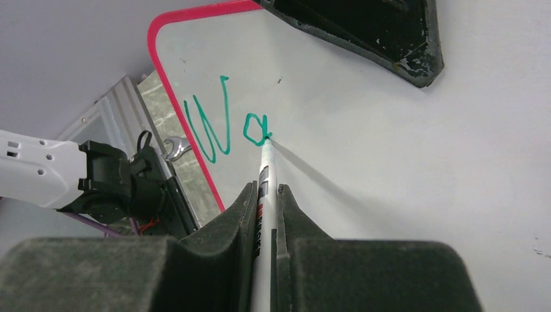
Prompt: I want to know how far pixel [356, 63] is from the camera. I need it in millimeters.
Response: 138 mm

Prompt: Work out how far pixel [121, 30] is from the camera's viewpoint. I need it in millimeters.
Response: 516 mm

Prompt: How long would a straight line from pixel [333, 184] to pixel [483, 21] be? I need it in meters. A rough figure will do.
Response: 0.12 m

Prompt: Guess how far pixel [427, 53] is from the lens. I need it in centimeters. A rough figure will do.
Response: 12 cm

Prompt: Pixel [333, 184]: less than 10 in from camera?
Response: Yes

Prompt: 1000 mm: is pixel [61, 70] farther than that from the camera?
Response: No

